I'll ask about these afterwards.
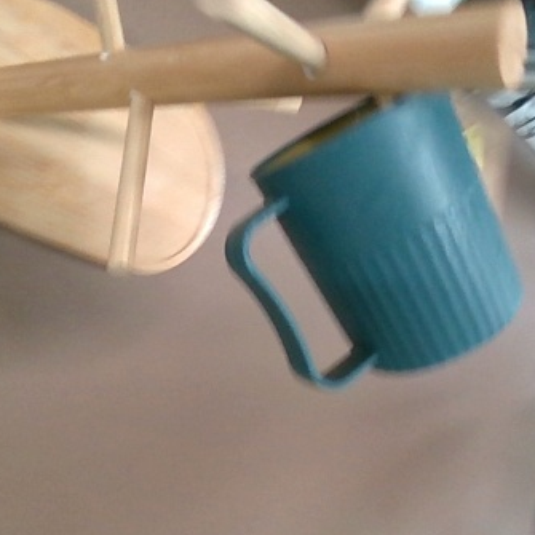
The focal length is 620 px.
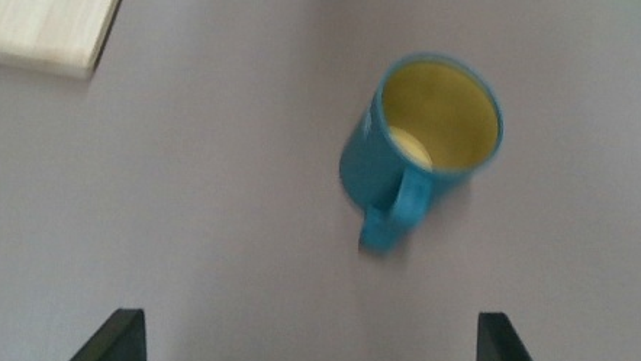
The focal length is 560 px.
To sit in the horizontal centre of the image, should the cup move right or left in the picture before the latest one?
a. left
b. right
a
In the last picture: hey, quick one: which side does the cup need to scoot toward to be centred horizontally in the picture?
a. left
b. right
a
